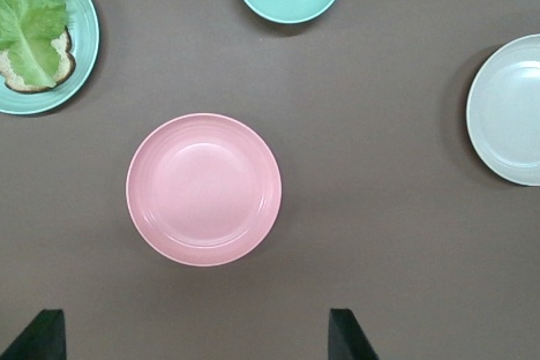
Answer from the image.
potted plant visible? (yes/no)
No

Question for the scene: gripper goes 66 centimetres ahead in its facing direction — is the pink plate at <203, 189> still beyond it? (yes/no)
No

